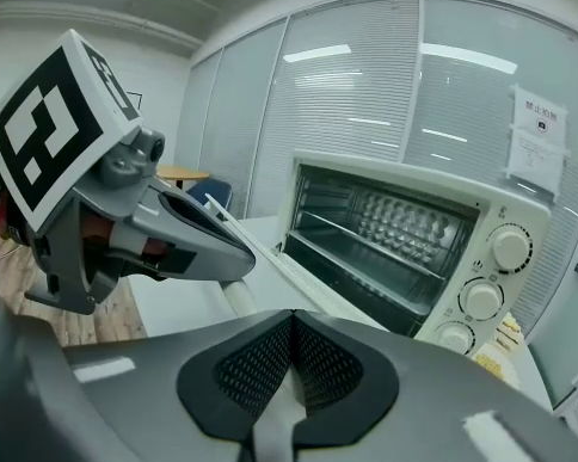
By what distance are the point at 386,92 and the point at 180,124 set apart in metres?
2.982

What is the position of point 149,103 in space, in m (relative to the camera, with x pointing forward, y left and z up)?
(2.067, 2.227, 1.993)

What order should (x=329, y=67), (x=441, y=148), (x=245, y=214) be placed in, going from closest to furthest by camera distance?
(x=441, y=148), (x=329, y=67), (x=245, y=214)

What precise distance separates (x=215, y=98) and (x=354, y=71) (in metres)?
1.639

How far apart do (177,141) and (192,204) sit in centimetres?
329.0

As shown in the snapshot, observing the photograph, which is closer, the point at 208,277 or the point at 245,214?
the point at 208,277

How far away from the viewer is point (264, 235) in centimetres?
58.9

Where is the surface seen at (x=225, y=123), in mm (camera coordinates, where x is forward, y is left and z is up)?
(1632, 665, 1099)

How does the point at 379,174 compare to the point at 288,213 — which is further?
the point at 288,213

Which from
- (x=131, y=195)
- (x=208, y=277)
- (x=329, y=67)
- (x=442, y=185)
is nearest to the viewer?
(x=131, y=195)

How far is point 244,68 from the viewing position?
138.5 centimetres

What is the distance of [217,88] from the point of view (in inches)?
66.24

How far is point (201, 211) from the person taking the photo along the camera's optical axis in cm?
14.5

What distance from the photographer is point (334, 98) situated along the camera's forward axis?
3.073 feet

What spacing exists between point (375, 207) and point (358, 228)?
0.082m

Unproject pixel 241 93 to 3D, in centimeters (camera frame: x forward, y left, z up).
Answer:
(143.5, 46.0, 130.3)

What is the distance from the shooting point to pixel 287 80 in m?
1.123

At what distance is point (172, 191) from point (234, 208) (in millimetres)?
1602

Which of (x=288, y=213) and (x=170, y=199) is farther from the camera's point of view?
(x=288, y=213)

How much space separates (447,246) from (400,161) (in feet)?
2.027

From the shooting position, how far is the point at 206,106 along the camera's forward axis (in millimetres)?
1861

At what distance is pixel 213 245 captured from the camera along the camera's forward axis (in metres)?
0.121

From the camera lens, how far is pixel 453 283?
0.529 feet
